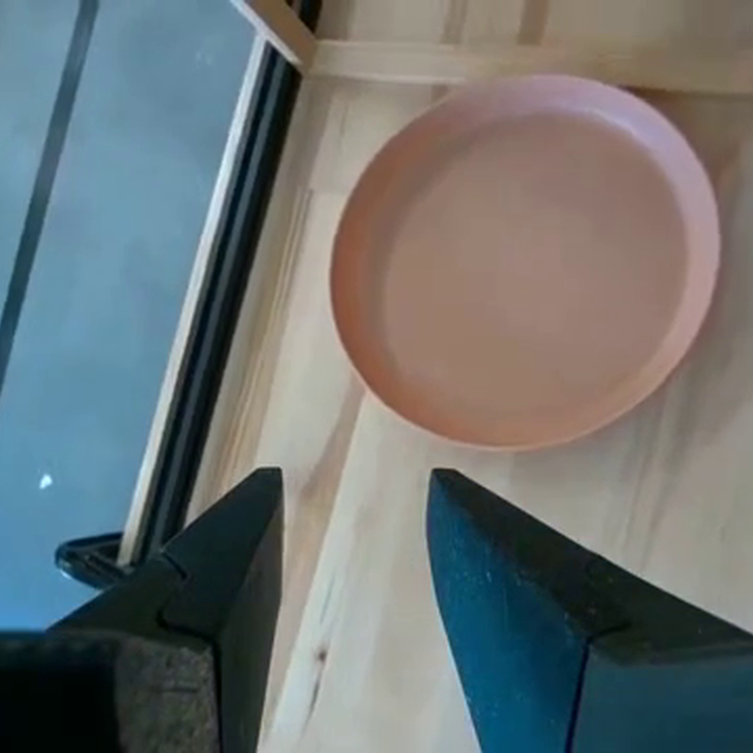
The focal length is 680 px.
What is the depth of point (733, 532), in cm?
29.0
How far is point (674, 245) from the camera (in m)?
0.312
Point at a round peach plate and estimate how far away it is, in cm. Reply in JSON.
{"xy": [528, 239], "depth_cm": 34.5}
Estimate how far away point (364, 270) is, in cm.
37.9
